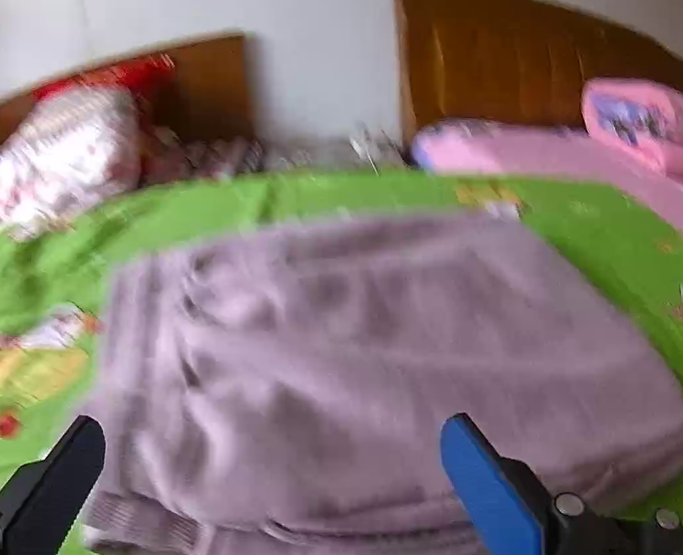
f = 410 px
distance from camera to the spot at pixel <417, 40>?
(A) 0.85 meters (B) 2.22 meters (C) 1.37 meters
C
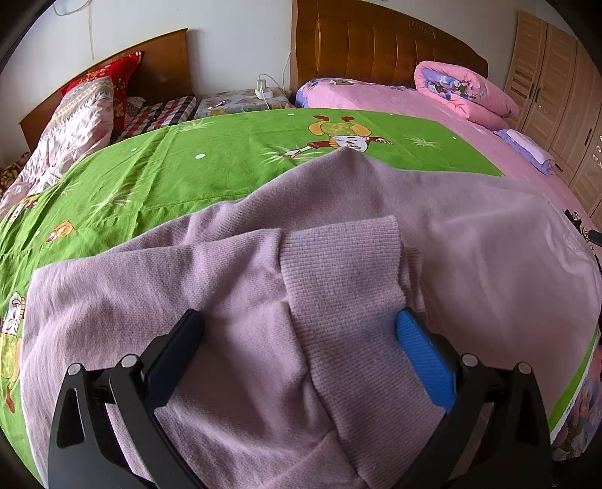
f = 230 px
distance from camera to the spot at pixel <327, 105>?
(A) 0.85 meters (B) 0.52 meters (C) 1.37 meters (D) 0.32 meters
A
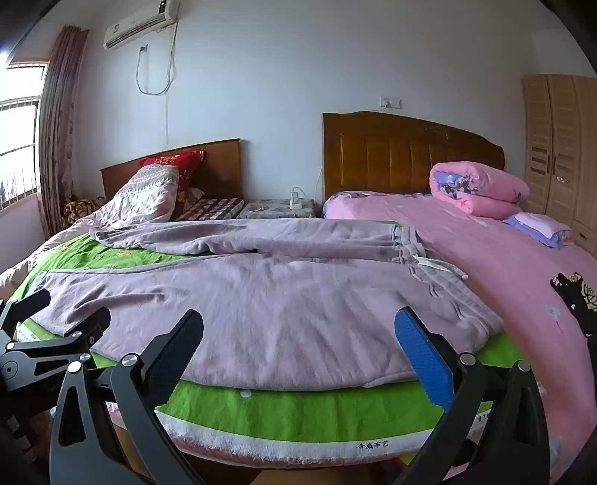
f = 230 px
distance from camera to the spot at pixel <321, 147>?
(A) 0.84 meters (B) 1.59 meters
B
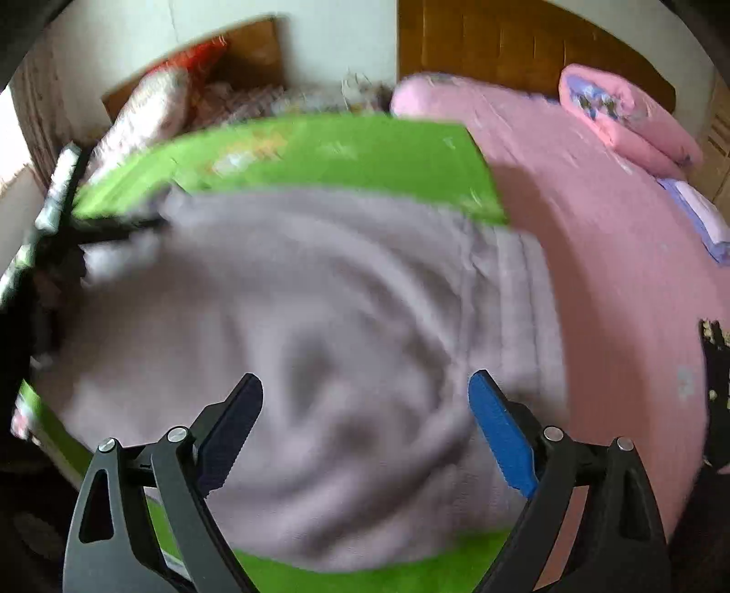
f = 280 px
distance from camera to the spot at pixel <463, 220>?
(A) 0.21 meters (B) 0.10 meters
A
